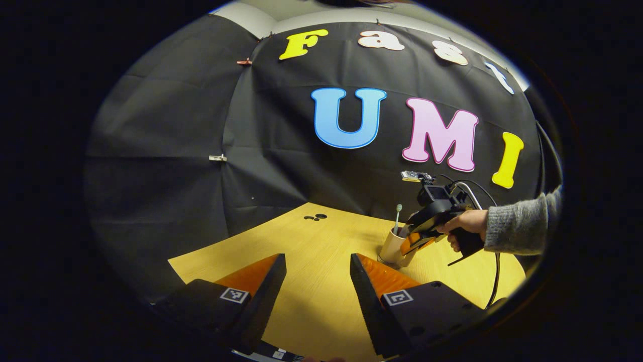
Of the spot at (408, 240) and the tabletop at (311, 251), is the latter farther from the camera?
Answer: Yep.
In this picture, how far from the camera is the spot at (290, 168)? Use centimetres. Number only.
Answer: 81.0
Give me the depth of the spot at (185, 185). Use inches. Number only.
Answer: 20.5
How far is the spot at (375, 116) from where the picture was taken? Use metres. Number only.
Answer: 0.588
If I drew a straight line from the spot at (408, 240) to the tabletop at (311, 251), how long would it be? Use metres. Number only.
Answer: 0.285
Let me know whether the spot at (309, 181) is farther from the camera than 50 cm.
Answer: Yep.
